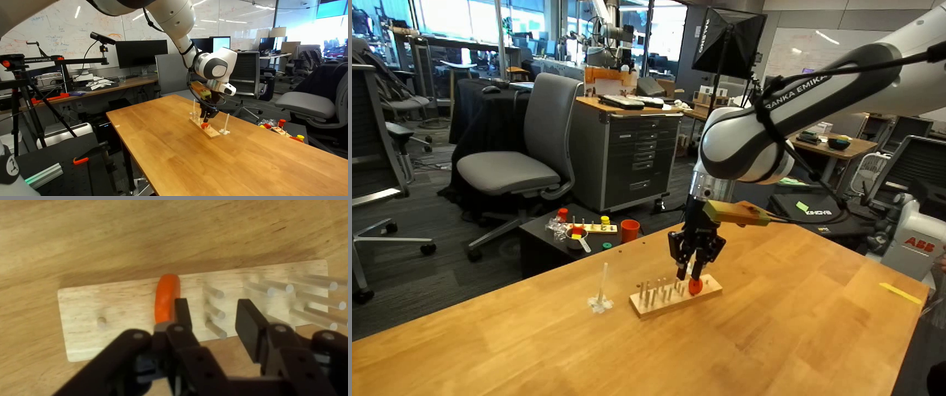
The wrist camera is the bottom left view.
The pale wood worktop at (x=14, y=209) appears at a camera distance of 0.179 metres.
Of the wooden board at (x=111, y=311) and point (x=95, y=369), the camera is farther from the wooden board at (x=111, y=311).
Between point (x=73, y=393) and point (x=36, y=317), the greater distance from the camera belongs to point (x=36, y=317).
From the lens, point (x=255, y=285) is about 0.205 metres away.
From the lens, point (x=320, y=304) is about 0.229 metres away.
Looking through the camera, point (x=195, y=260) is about 0.216 metres away.
